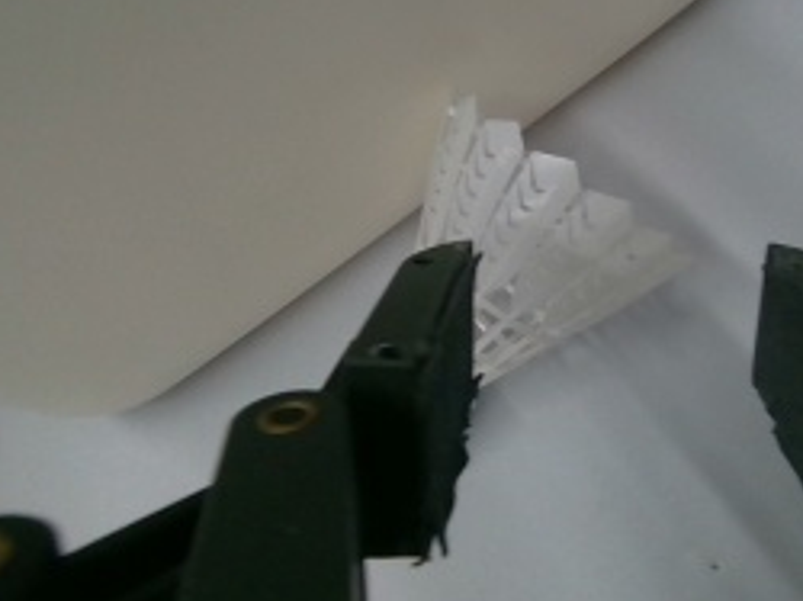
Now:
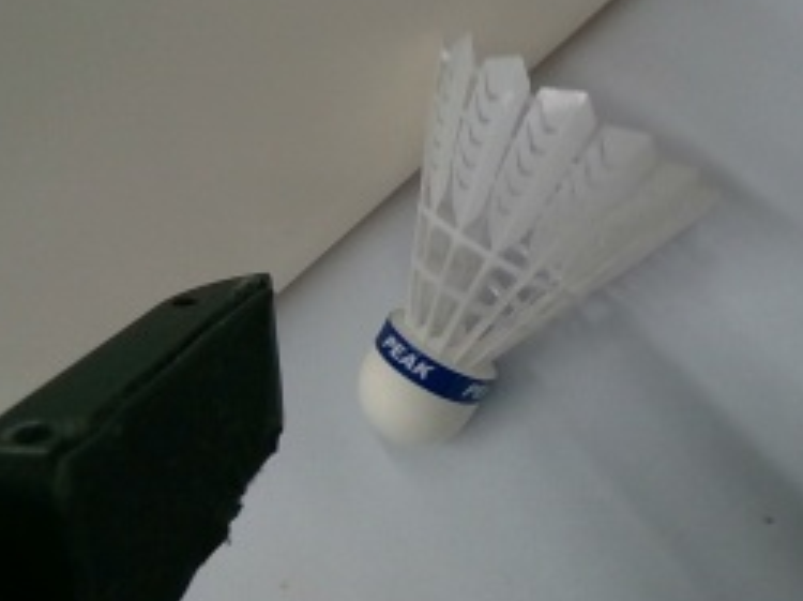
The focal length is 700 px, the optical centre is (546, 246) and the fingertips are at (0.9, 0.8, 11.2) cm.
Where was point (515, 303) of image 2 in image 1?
[499, 340]
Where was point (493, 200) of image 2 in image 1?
[482, 247]
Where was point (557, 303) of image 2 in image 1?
[537, 344]
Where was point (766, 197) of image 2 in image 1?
[739, 260]
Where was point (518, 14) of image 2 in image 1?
[521, 75]
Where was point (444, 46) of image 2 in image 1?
[451, 103]
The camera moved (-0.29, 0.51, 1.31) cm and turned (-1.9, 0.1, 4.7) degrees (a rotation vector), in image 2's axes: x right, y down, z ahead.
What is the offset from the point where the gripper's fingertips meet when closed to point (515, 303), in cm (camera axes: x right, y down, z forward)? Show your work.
Same point in image 1: (499, 340)
Lens distortion: small
Corrected for the turn = (499, 340) rotated by (1.9, -0.1, -4.7) degrees = (505, 320)
Disparity in y = 320 - 303 = 17 px
Pixels from centre = 320 - 246 = 74 px
Depth = (focal length * move down - pixels from centre * move ahead) / disparity = (700 * 0.51 - 74 * 1.31) / 17 = (357 - 96.94) / 17 = 260.06 / 17 = 15.3 cm
Right of the camera = (x - centre x) * depth / focal length = (515 - 546) * 15.3 / 700 = -0.7 cm
Down from the camera = (y - centre y) * depth / focal length = (303 - 246) * 15.3 / 700 = 1.2 cm
From the fingertips = (right, down, depth) - fingertips = (-0.7, 1.2, 15.3) - (0.9, 0.8, 11.2) = (-1.6, 0.4, 4.1) cm
If I closed now, would that point be between the fingertips? no
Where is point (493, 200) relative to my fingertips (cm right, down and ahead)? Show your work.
Same point in image 1: (482, 247)
Lens distortion: small
Corrected for the turn = (482, 247) rotated by (1.9, -0.1, -4.7) degrees = (480, 229)
Disparity in y = 229 - 200 = 29 px
Pixels from centre = 229 - 246 = -17 px
Depth = (focal length * move down - pixels from centre * move ahead) / disparity = (700 * 0.51 - (-17) * 1.31) / 29 = (357 - (-22.27)) / 29 = 379.27 / 29 = 13.1 cm
Right of the camera = (x - centre x) * depth / focal length = (493 - 546) * 13.1 / 700 = -1.0 cm
Down from the camera = (y - centre y) * depth / focal length = (200 - 246) * 13.1 / 700 = -0.9 cm
From the fingertips = (right, down, depth) - fingertips = (-1.0, -0.9, 13.1) - (0.9, 0.8, 11.2) = (-1.9, -1.7, 1.9) cm
If I closed now, would that point be between the fingertips? no
